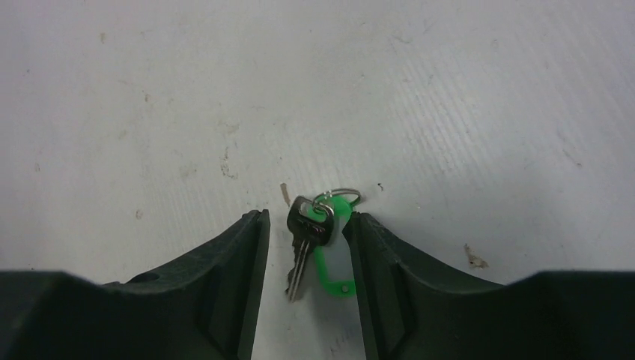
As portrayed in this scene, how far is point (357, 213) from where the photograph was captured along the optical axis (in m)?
0.146

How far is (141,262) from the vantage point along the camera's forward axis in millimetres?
210

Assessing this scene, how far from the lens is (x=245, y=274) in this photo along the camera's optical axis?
109 millimetres

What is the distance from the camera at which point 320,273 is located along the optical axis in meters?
0.157

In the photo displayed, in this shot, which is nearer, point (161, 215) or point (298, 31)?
point (298, 31)

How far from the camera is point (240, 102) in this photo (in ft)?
0.604

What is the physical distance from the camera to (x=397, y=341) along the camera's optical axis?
7.6 cm

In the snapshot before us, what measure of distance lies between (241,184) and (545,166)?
0.142 metres

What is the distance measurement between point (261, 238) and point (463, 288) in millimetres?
93

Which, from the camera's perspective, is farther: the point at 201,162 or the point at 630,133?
the point at 201,162

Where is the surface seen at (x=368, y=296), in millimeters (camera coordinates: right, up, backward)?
(19, -41, -114)

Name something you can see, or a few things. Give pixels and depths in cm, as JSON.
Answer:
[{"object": "silver key", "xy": [302, 241], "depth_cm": 16.0}, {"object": "green tag", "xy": [334, 257], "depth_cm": 15.4}]

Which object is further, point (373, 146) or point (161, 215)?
point (161, 215)

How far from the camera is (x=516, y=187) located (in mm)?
127

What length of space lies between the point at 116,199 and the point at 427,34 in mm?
218

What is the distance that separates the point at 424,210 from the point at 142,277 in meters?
0.110

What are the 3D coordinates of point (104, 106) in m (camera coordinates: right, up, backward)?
(-0.153, 0.053, -0.234)

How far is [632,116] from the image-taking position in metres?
0.114
